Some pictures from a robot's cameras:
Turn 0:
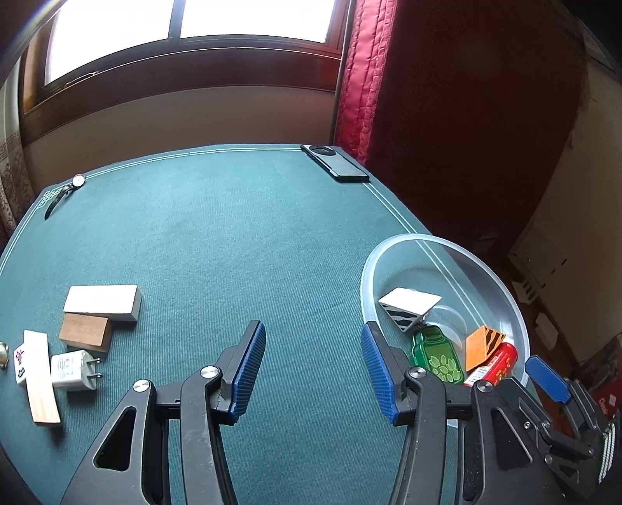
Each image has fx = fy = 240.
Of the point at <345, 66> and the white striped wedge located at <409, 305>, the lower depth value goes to the white striped wedge located at <409, 305>.
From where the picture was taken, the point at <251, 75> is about 466 mm away.
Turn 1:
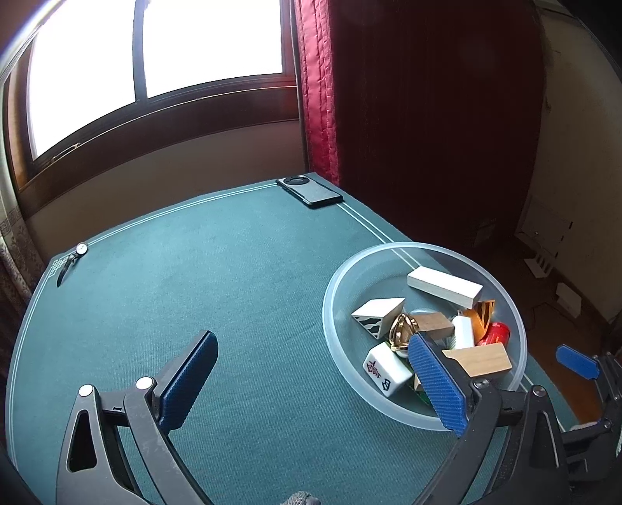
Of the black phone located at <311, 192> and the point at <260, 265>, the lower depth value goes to the point at <260, 265>.
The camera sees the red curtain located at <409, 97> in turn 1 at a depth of 441 mm.
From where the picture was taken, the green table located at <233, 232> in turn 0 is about 260 mm away.
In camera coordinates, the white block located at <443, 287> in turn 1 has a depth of 231 mm.
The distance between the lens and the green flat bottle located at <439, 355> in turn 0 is 176 mm.
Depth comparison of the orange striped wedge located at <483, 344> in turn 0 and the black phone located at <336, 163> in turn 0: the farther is the black phone.
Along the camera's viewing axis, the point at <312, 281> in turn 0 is 234 mm out.
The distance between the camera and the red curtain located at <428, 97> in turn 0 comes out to 389 mm.
